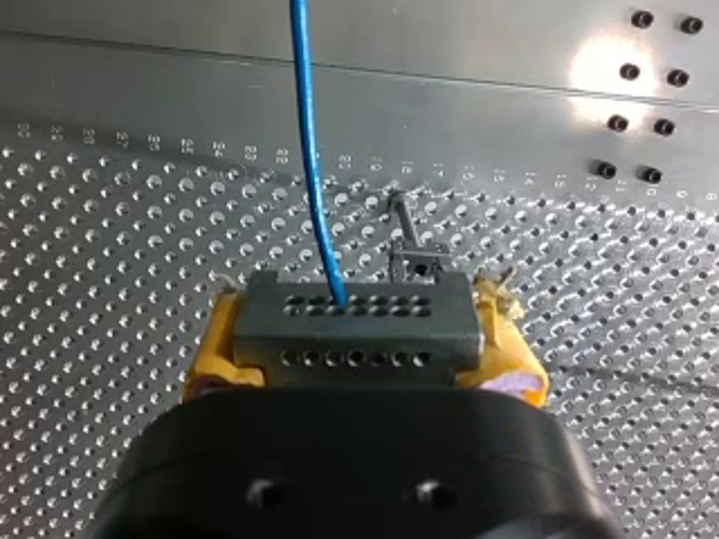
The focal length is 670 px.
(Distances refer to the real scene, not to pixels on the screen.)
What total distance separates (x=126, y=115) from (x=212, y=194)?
6.9cm

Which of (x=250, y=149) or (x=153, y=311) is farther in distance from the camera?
(x=153, y=311)

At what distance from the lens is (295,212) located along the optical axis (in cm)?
44.6

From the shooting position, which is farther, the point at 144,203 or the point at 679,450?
the point at 679,450

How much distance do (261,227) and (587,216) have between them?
0.215 metres

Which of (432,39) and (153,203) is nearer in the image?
(432,39)

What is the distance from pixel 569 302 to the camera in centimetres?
46.6

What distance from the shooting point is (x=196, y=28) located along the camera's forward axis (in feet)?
1.298

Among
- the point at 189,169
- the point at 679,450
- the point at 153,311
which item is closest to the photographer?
the point at 189,169

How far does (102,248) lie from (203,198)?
0.077 meters

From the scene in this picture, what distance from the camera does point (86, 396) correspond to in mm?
452

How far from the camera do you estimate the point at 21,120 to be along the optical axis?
1.365 ft

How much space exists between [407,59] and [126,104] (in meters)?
0.172

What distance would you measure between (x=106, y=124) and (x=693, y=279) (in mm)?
397

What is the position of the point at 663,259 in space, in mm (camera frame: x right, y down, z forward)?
(205, -7, 456)

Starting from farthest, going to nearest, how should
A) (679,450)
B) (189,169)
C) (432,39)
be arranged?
(679,450), (189,169), (432,39)

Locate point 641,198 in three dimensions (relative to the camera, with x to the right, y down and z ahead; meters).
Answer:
(0.183, -0.046, 0.441)

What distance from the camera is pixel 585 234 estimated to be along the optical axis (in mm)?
449

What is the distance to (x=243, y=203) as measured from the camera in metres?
0.438

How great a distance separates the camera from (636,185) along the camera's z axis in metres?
0.438

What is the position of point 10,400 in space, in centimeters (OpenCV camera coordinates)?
(-23.7, 8.9, 45.5)

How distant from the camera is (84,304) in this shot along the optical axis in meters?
0.430

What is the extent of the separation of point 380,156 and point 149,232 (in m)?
0.160
